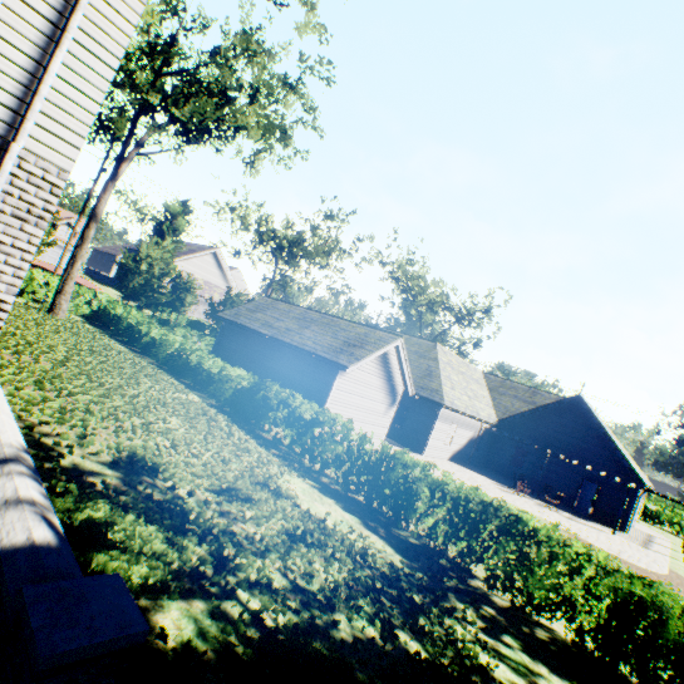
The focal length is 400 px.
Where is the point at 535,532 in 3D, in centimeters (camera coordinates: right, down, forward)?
(407, 400, 817)

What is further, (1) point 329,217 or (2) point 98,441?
(1) point 329,217

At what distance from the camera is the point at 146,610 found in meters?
3.46

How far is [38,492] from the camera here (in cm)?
302

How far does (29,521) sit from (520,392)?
3755cm

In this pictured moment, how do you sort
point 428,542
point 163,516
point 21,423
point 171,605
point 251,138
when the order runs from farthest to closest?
point 251,138, point 428,542, point 21,423, point 163,516, point 171,605

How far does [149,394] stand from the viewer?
11982mm

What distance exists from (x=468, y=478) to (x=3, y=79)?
23.8 meters

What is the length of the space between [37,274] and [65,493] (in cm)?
2657

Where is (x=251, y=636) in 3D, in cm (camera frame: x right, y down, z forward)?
(-84, 278, 378)

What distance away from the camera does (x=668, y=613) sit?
21.6 feet

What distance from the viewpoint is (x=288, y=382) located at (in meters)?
19.3

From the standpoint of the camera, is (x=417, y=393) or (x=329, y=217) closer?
(x=417, y=393)

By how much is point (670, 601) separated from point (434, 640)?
4408 millimetres

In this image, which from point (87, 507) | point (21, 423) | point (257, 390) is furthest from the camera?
point (257, 390)

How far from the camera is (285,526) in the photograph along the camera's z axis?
6.90m

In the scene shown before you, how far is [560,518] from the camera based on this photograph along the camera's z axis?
21219 mm

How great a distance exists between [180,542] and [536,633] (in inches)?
285

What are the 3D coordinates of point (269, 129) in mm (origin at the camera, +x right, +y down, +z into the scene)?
(-3932, -11643, 22503)

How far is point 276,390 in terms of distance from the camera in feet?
48.6

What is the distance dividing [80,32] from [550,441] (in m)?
32.4

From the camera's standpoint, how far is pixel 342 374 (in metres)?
17.6

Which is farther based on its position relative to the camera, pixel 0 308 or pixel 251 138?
pixel 251 138
